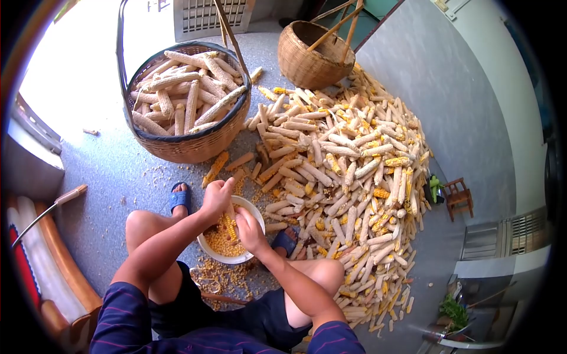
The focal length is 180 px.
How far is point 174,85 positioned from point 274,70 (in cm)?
89.6

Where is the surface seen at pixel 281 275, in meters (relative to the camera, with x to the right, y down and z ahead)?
(-0.002, 0.226, 0.382)

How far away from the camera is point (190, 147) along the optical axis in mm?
515

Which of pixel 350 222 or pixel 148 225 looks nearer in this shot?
pixel 148 225

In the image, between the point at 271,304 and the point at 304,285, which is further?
the point at 271,304

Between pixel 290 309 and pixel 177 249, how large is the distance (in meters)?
0.341

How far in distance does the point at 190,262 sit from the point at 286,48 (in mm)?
1270

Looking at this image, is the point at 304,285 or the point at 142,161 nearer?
the point at 304,285

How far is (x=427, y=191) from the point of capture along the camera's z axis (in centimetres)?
146.2

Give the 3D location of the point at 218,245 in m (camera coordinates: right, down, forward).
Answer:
(-0.257, 0.271, 0.669)

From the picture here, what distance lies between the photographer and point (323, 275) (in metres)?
0.429

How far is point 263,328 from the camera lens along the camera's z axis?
360 mm

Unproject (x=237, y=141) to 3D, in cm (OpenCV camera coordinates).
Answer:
(-24.3, -20.6, 96.4)

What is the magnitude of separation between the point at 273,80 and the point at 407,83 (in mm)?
1400

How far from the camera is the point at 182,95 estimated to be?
53.5 cm

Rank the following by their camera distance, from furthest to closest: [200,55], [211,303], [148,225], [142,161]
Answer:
[142,161] > [211,303] > [200,55] > [148,225]

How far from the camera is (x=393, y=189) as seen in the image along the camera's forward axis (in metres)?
0.770

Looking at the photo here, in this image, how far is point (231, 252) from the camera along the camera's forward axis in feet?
2.214

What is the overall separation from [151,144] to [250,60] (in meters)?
1.032

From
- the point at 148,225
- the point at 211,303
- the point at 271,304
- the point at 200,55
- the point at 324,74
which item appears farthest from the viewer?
the point at 324,74

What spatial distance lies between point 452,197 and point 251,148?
2.838m

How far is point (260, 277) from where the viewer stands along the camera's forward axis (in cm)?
81.0

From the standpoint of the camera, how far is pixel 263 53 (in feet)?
3.914
